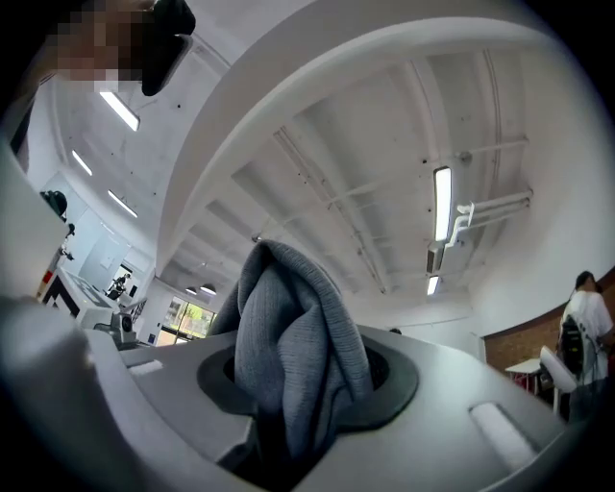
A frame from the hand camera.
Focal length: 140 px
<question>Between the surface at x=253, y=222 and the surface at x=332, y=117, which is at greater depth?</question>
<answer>The surface at x=253, y=222</answer>
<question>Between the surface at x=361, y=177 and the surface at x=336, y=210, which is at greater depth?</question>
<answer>The surface at x=336, y=210</answer>
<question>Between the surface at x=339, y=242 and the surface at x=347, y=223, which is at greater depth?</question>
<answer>The surface at x=339, y=242</answer>
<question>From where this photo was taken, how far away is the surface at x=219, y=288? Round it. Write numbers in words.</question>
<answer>Seven hundred eighteen centimetres</answer>
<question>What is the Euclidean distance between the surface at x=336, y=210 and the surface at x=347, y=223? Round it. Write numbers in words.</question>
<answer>Thirty-five centimetres</answer>
